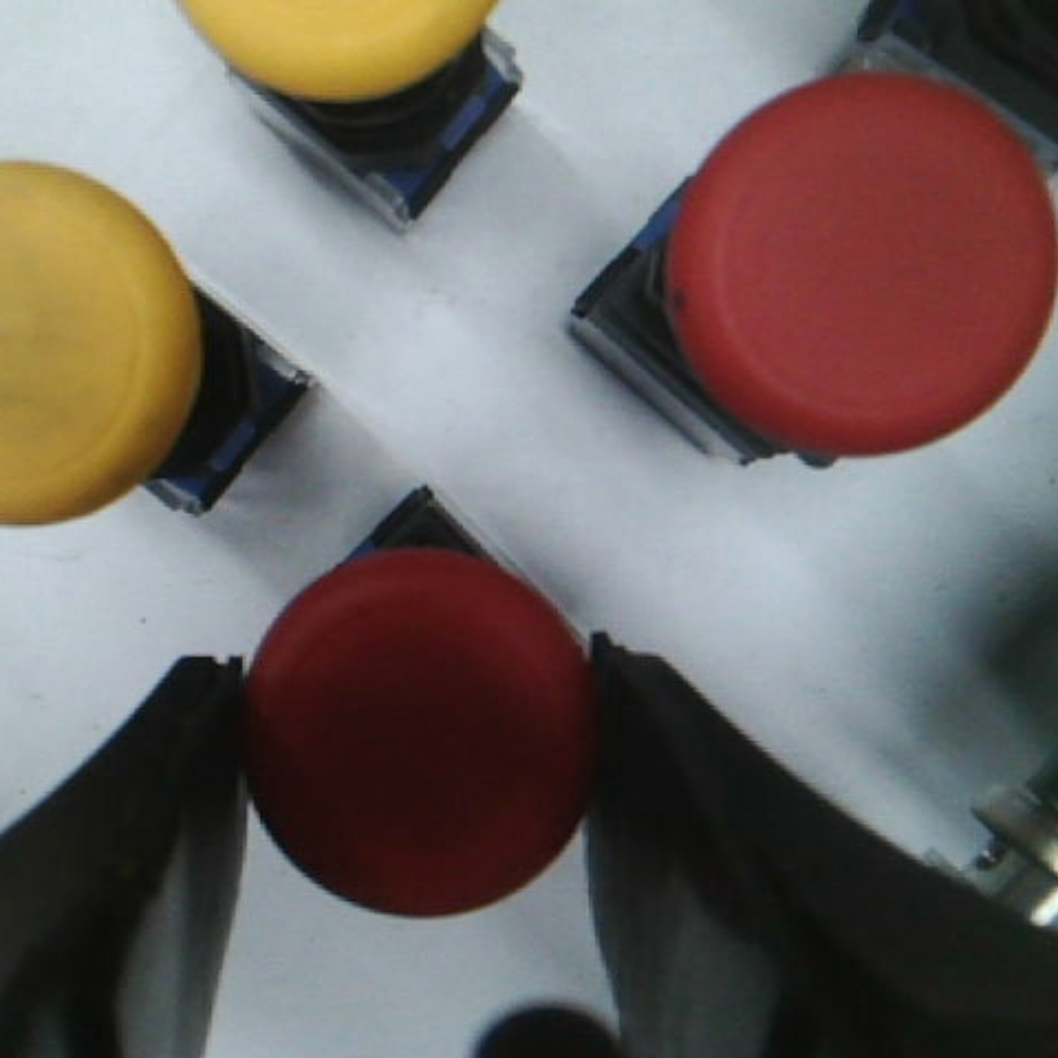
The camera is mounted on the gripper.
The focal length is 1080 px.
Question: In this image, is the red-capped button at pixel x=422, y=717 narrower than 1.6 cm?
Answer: nope

